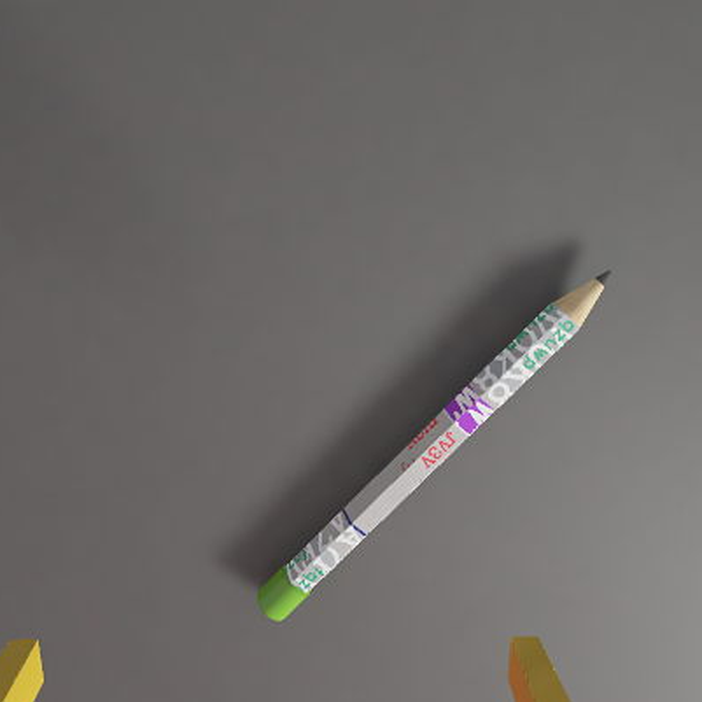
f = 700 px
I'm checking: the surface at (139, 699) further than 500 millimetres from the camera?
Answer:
no
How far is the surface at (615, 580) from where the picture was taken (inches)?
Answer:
8.5 inches
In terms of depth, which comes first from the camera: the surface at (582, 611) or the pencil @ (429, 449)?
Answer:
the pencil @ (429, 449)
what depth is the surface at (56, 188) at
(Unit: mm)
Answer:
167 millimetres
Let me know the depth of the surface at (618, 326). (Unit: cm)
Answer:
18.7 centimetres
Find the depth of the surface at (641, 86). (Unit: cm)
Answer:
16.6 centimetres
